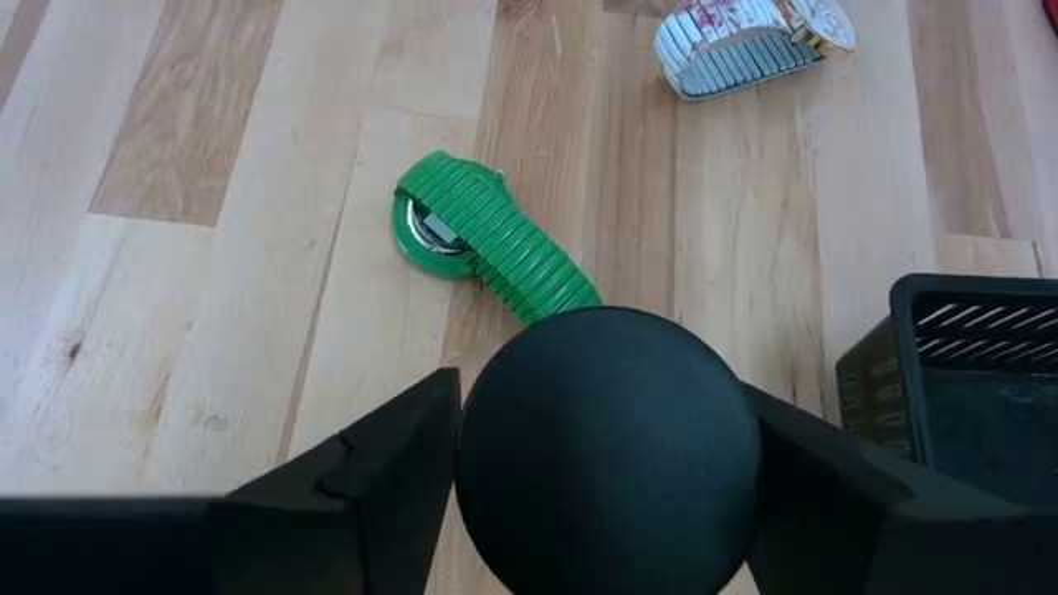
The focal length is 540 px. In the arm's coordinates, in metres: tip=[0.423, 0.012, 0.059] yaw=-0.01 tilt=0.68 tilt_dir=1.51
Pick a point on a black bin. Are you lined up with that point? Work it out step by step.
Black bin: pixel (949, 372)
Going straight down, the gripper lands at: (581, 391)
Error right in the picture ≈ 0.135 m
Error up in the picture ≈ 0.017 m
Picture right, in the arm's axes = (cos(yaw), sin(yaw)) = (cos(-0.01), sin(-0.01)) = (1.000, -0.010)
Picture up, in the arm's axes = (-sin(yaw), cos(yaw)) = (0.010, 1.000)
Move = error right × picture right + error up × picture up = 0.135 × (1.000, -0.010) + 0.017 × (0.010, 1.000) = (0.135, 0.016) m
Target = tip + move = (0.423, 0.012) + (0.135, 0.016) = (0.558, 0.028) m
Length of the move = √(0.135² + 0.016²) = 0.136 m
Lined up (within 0.02 m)? 0.136 ≥ 0.02, so no
